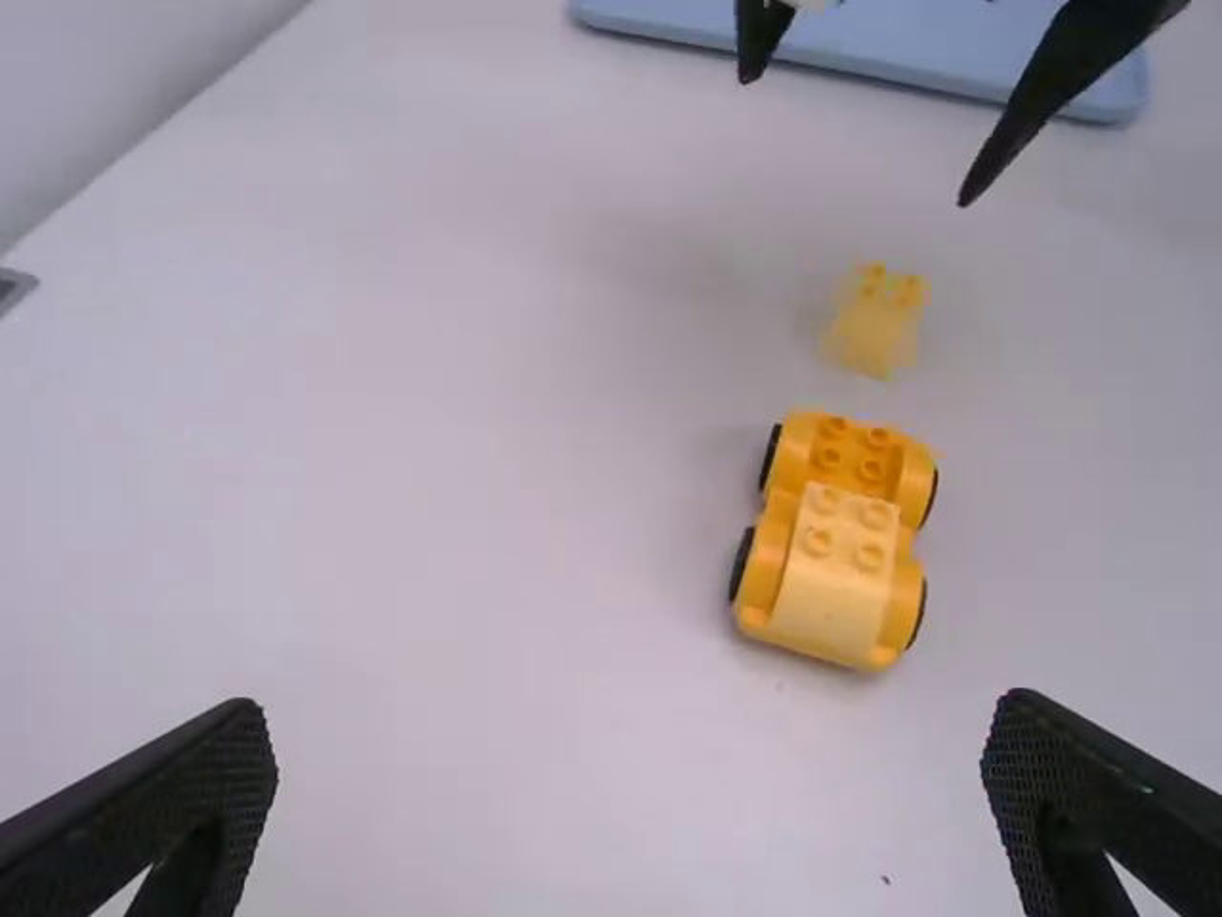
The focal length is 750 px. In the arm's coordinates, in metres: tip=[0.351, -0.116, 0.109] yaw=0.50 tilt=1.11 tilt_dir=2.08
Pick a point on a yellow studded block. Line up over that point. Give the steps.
Yellow studded block: at (881, 304)
Where the gripper would land: (648, 898)
Gap right in the image ≈ 0.107 m
Gap up in the image ≈ 0.223 m
Image right, in the arm's axes = (cos(yaw), sin(yaw)) = (cos(0.50), sin(0.50)) = (0.878, 0.479)
Image up, in the arm's axes = (-sin(yaw), cos(yaw)) = (-0.479, 0.878)
Move = gap right * image right + gap up * image up = 0.107 * (0.878, 0.479) + 0.223 * (-0.479, 0.878) = (-0.013, 0.247) m
Target = tip + move = (0.351, -0.116) + (-0.013, 0.247) = (0.338, 0.131) m
Distance to move = sqrt((-0.013)^2 + 0.247^2) = 0.247 m
Lined up already (within 0.02 m)? 0.247 >= 0.02, so no
